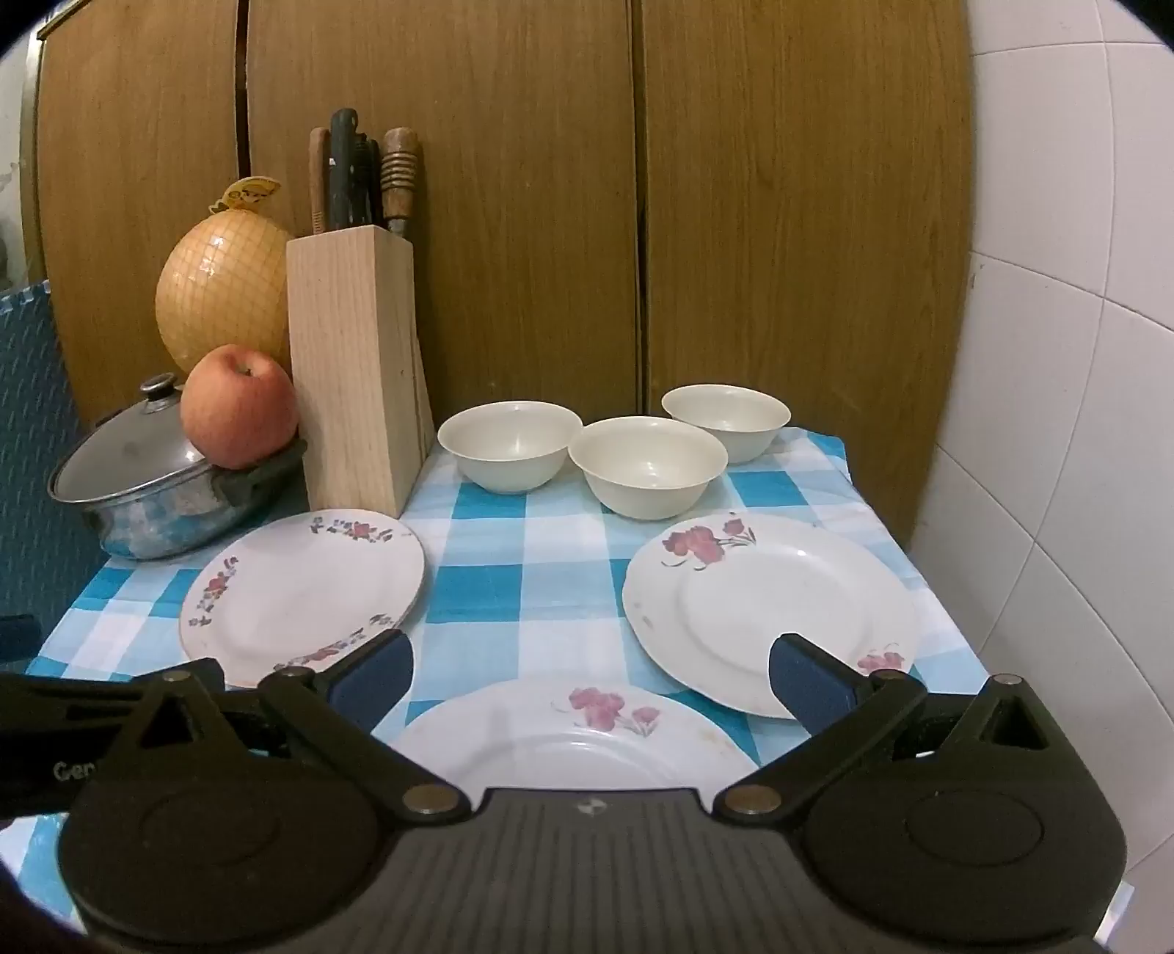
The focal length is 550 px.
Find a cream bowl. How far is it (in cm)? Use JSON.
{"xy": [646, 468], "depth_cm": 43.9}
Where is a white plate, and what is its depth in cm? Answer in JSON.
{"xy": [711, 591], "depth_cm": 32.9}
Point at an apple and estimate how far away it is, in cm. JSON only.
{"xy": [238, 405], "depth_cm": 28.7}
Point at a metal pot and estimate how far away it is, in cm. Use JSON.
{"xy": [144, 488], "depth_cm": 29.2}
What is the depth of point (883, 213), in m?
0.435
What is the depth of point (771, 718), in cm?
24.7
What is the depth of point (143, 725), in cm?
5.6
